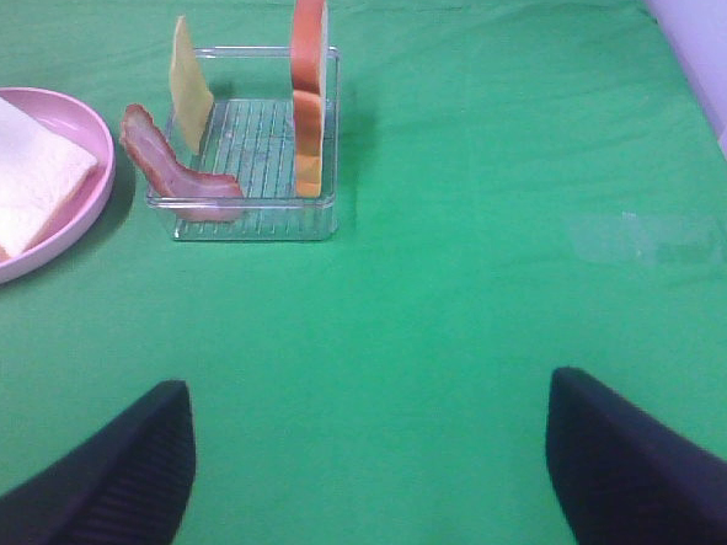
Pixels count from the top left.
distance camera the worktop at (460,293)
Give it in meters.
0.434
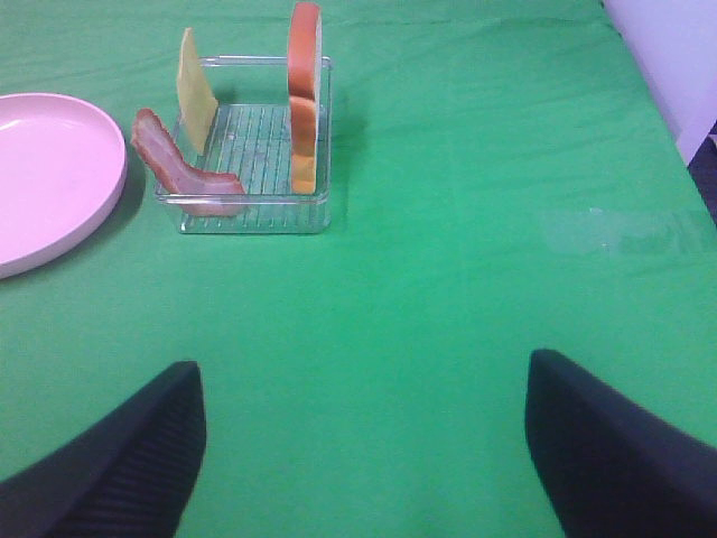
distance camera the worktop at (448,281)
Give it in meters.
0.433
